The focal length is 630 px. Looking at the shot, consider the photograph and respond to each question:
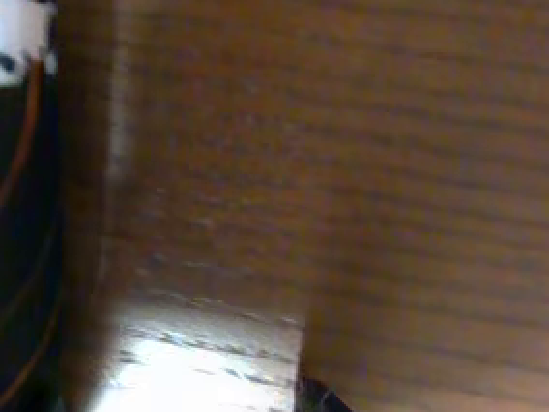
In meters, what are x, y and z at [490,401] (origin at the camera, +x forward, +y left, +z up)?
(0.100, -0.032, -0.029)

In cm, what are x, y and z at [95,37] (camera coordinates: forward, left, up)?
(7.7, 2.3, 2.1)

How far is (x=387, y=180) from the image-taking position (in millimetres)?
87

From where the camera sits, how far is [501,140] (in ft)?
0.284

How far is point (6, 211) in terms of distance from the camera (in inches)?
2.86

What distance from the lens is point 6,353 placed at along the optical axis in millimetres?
79

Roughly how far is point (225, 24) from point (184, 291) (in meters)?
0.037

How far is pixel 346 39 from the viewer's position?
8.0 cm

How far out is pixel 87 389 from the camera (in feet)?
0.305

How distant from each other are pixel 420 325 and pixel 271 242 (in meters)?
0.025

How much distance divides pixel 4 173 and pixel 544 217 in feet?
0.232

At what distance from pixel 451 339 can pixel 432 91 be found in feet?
0.119

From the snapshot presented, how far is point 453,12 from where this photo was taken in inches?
3.18

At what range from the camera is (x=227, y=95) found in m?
0.081

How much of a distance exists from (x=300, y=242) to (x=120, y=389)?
0.117 feet

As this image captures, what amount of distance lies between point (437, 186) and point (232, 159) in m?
0.028

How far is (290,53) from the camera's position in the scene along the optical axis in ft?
0.263

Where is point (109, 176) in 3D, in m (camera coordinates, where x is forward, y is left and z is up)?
(0.083, 0.023, 0.004)
